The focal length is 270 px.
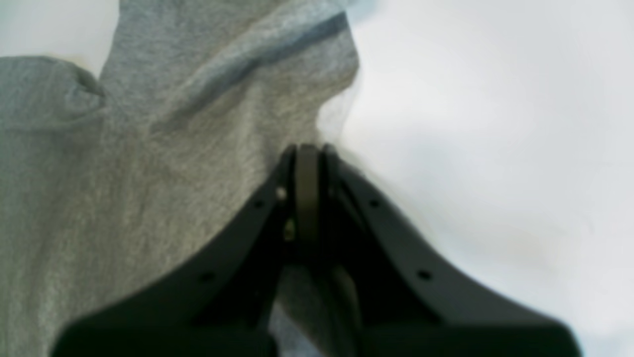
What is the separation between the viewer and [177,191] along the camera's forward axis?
0.148 m

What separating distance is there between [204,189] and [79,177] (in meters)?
0.088

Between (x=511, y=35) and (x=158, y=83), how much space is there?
182 millimetres

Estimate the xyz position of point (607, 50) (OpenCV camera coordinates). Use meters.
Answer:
(0.116, -0.051, 0.106)

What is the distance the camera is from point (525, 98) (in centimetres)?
11.4

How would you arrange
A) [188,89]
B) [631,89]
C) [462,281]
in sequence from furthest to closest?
[188,89] > [631,89] > [462,281]

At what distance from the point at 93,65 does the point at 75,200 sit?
0.086m

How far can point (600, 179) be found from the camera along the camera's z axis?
0.103 metres

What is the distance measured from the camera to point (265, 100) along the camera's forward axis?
5.45 inches

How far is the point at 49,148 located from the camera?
171 mm

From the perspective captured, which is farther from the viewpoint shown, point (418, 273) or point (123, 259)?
point (123, 259)

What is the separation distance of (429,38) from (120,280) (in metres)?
0.203

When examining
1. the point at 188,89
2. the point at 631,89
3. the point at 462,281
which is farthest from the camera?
the point at 188,89

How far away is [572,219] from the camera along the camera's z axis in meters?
0.105

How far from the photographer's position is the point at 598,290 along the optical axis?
0.100 meters

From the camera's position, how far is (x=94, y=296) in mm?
151

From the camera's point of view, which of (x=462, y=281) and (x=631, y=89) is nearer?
(x=462, y=281)

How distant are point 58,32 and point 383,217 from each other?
0.900ft

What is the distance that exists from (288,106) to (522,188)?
0.110m

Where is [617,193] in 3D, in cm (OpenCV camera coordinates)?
(11.4, 0.5, 10.1)

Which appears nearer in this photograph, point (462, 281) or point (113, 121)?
point (462, 281)

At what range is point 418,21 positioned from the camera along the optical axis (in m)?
0.130

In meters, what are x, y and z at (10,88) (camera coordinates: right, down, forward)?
(-0.212, -0.063, 0.183)
